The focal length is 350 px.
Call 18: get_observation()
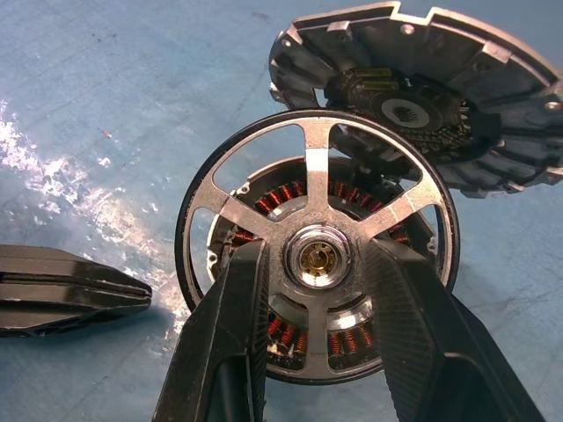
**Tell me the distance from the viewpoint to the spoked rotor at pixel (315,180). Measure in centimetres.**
9.9 cm

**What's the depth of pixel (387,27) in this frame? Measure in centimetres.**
8.0 cm

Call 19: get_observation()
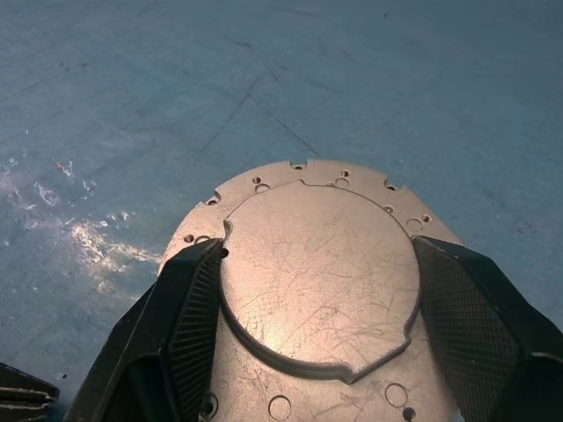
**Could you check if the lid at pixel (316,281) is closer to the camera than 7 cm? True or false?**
false

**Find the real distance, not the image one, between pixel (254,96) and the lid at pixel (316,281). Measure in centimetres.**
15.3 cm

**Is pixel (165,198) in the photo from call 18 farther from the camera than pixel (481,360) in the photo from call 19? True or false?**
true

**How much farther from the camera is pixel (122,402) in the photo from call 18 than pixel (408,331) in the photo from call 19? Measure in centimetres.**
5.7 cm

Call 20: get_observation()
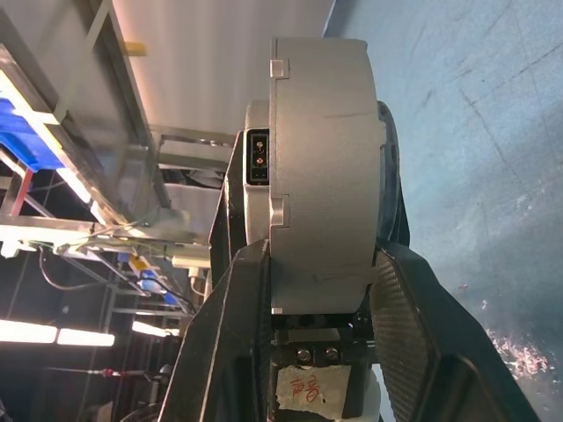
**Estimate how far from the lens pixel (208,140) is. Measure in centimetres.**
100.7 cm

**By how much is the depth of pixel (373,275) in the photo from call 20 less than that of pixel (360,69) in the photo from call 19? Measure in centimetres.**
14.8 cm

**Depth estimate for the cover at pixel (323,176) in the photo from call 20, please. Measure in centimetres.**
8.2 cm

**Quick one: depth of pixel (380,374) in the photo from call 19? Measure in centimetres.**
8.4 cm

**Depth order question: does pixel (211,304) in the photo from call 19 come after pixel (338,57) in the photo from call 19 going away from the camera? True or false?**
false

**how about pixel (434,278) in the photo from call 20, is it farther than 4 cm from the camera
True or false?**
true

